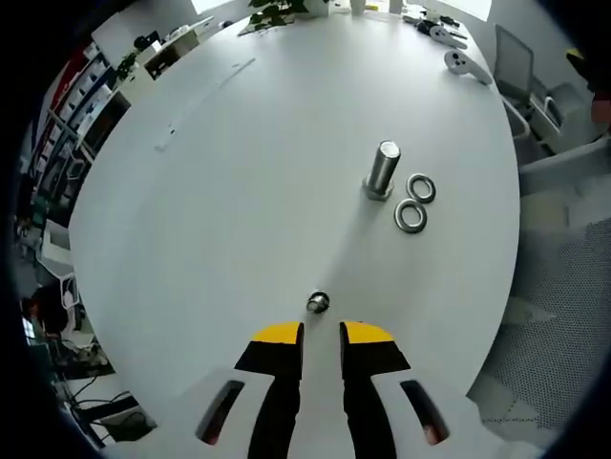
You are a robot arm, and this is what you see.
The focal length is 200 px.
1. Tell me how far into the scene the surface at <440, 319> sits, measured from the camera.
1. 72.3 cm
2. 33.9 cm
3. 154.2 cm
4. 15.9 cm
4
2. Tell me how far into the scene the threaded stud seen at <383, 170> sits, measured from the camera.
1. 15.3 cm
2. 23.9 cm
1
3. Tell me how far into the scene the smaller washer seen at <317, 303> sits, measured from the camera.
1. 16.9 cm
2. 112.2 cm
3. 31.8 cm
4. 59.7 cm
1
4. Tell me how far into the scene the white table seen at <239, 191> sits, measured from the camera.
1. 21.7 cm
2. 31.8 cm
1
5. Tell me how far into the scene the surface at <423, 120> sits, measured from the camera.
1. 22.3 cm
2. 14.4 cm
1
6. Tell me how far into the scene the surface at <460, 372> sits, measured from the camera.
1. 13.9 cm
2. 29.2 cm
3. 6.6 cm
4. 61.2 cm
1
